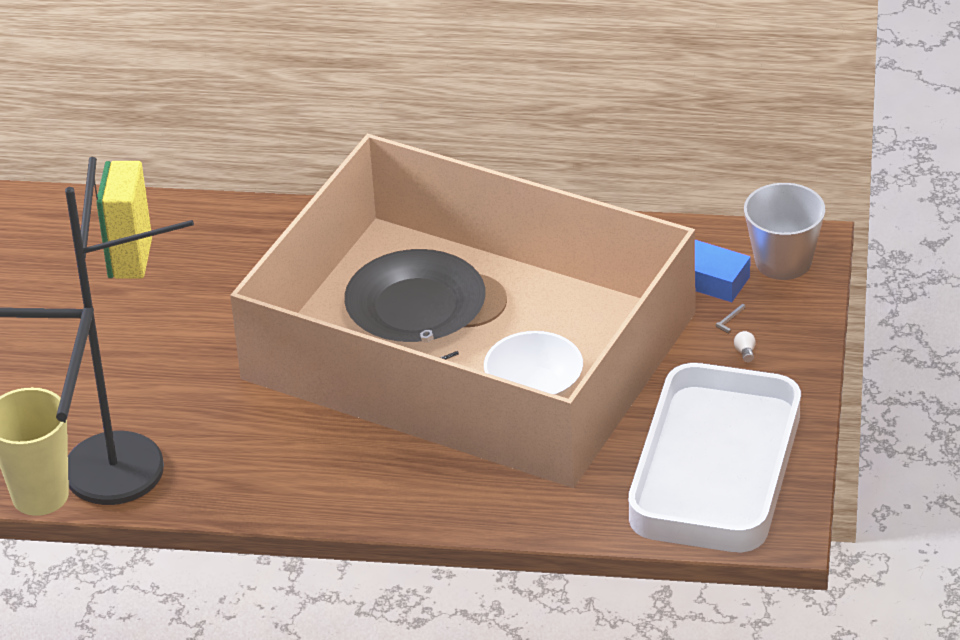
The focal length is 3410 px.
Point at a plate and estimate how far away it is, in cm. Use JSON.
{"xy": [414, 295], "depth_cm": 374.4}
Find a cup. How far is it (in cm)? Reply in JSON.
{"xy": [784, 228], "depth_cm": 378.5}
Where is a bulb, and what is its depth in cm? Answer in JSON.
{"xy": [745, 345], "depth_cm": 364.8}
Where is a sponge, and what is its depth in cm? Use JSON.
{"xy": [124, 218], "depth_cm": 348.7}
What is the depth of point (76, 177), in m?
4.38
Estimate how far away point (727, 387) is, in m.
3.61
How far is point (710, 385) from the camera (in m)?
3.62
